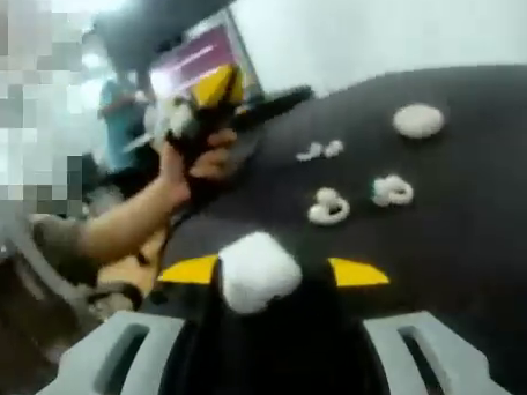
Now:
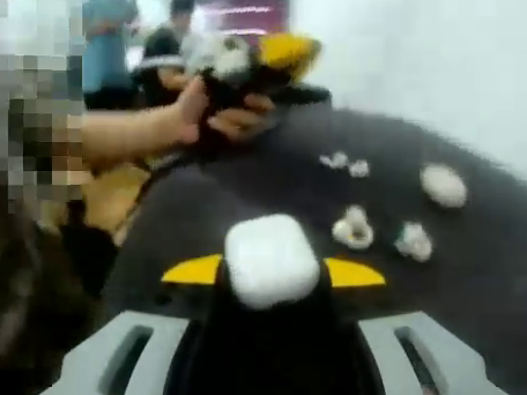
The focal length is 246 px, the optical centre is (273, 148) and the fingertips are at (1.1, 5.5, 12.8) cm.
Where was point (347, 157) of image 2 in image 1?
[320, 143]
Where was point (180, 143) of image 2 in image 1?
[179, 201]
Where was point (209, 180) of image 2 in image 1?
[211, 220]
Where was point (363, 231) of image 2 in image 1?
[339, 206]
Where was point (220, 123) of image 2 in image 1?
[200, 170]
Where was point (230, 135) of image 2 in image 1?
[212, 176]
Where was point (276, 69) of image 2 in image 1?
[214, 107]
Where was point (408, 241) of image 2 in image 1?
[382, 193]
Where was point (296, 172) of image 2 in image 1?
[279, 179]
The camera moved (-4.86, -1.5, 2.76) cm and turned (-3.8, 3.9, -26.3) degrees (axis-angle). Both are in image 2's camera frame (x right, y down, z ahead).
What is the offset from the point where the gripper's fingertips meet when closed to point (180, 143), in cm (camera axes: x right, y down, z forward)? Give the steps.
In image 1: (179, 201)
Lens distortion: too large to triangulate
Estimated depth ≈ 27.4 cm
Right of the camera ≈ -10.9 cm
Down from the camera ≈ -0.5 cm
From the fingertips = (right, down, depth) - fingertips = (-10.9, -0.5, 27.4) - (1.1, 5.5, 12.8) = (-12.0, -6.0, 14.6) cm
Between the fingers? no
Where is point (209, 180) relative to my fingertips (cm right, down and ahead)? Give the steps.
In image 1: (211, 220)
Lens distortion: too large to triangulate
Estimated depth ≈ 21.9 cm
Right of the camera ≈ -5.9 cm
Down from the camera ≈ 3.0 cm
From the fingertips = (right, down, depth) - fingertips = (-5.9, 3.0, 21.9) - (1.1, 5.5, 12.8) = (-7.0, -2.5, 9.1) cm
Between the fingers? no
